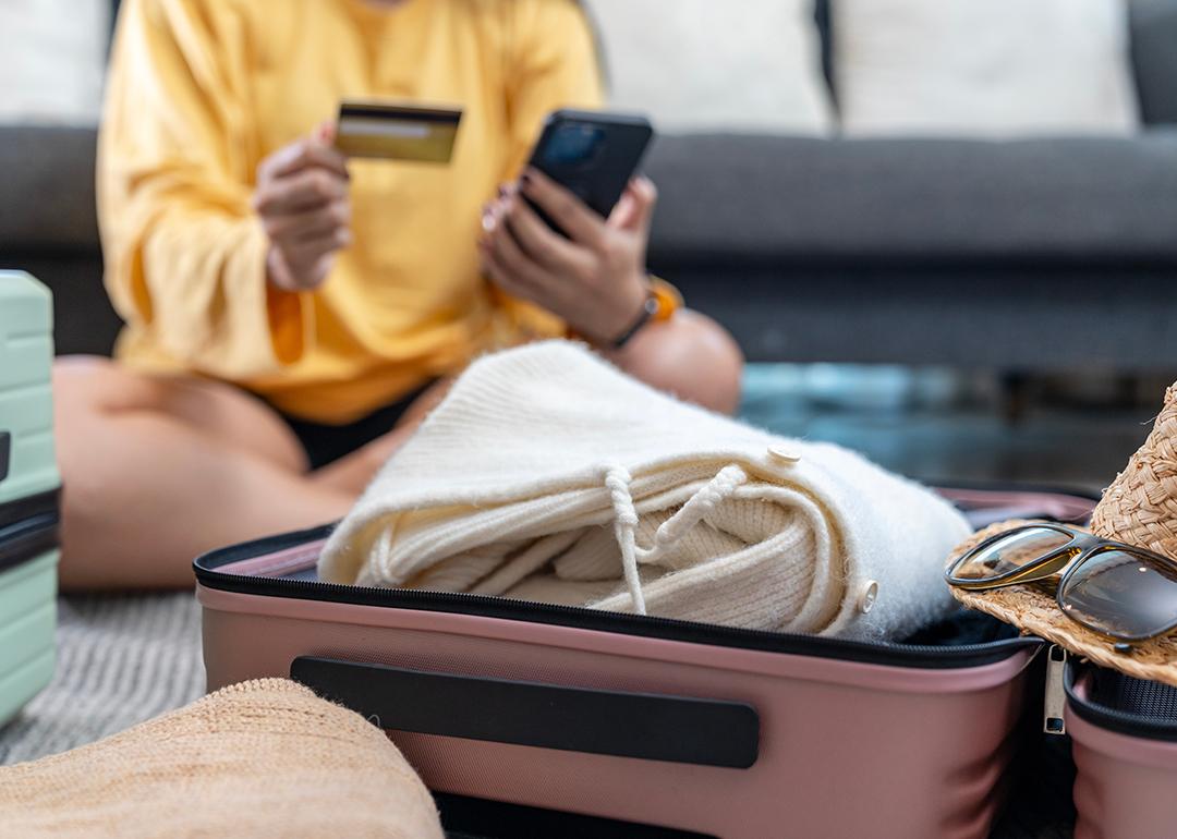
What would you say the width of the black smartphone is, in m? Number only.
0.075
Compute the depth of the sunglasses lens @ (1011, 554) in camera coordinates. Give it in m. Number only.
0.798
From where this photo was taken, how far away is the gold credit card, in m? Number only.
1.138
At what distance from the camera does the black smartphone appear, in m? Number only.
1.219
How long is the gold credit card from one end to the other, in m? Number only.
0.078
